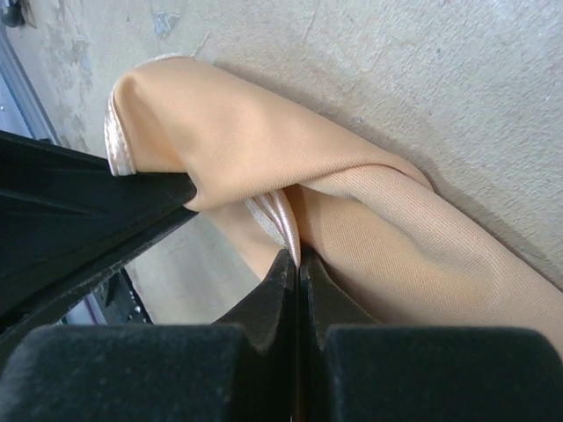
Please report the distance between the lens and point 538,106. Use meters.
Its depth is about 0.084 m.
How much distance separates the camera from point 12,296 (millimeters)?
That's 119 mm.
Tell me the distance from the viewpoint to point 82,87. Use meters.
The camera is 0.322 m from point 82,87.
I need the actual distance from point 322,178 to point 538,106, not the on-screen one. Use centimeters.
I get 5.8 cm.
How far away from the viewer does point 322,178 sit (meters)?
Approximately 0.115 m.
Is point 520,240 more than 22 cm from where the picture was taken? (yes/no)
No.
